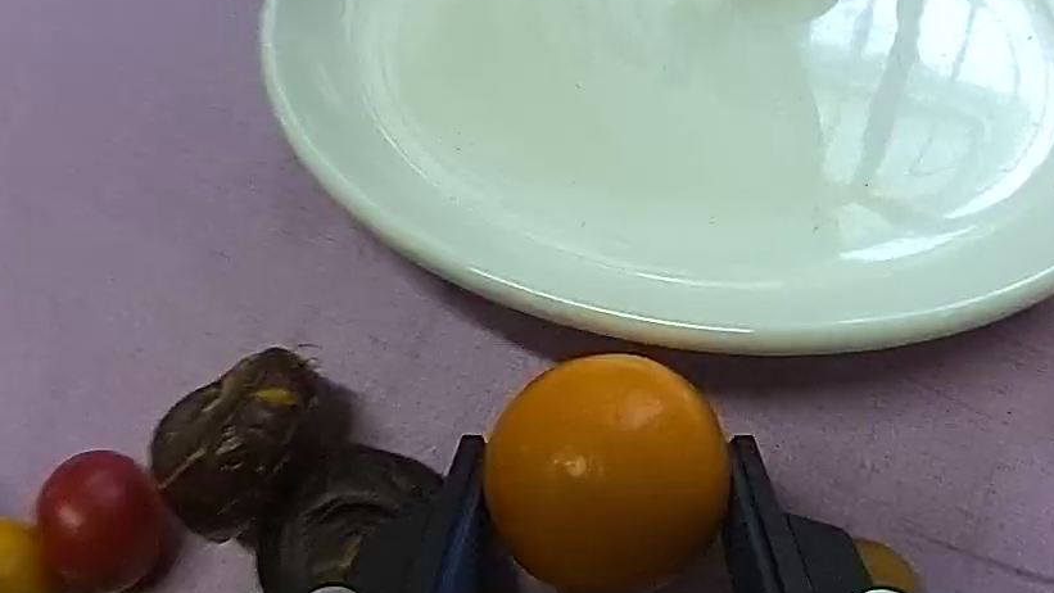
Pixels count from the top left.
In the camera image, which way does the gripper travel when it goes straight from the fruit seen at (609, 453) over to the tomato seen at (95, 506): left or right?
left
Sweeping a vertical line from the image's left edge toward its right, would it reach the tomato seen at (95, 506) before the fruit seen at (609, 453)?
yes
